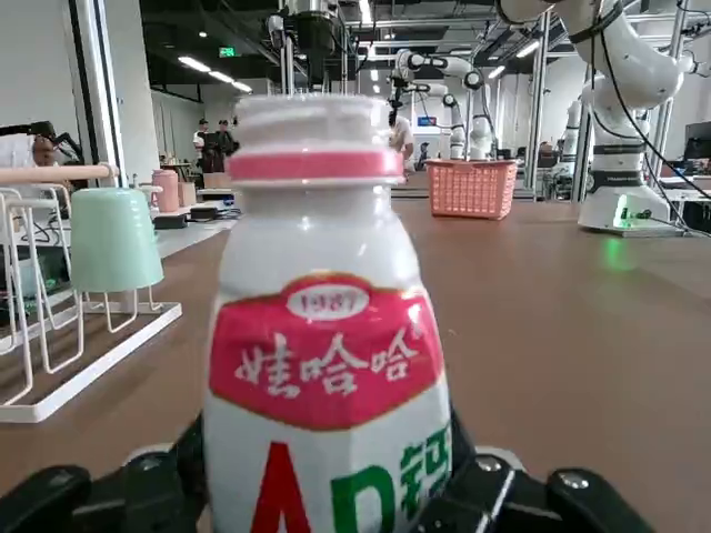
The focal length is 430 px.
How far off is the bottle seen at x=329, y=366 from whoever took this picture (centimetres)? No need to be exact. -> It's roughly 8 centimetres from the lens.
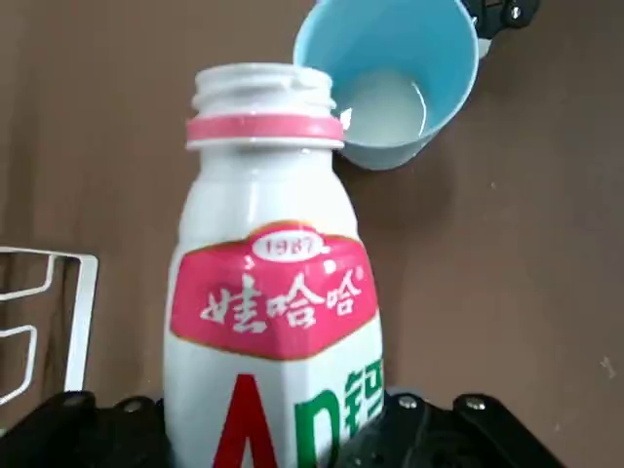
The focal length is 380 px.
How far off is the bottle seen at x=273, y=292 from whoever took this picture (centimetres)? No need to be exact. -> It's roughly 7 centimetres from the lens.
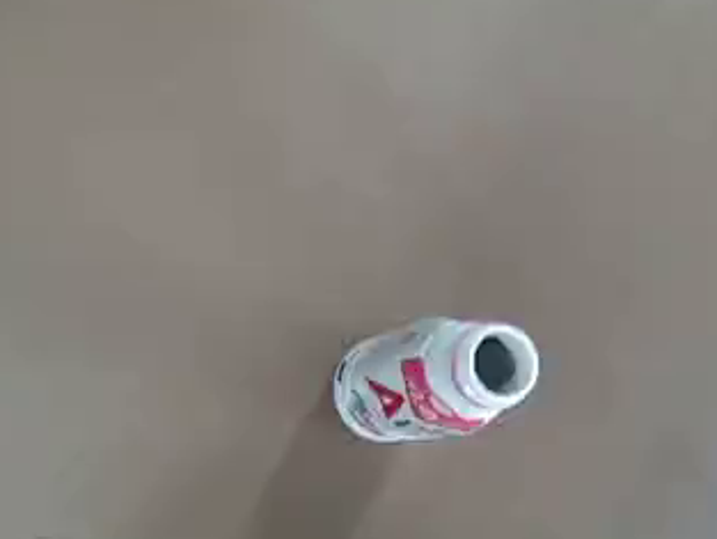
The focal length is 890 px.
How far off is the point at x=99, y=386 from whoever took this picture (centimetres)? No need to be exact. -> It's roughly 54 centimetres from the lens.
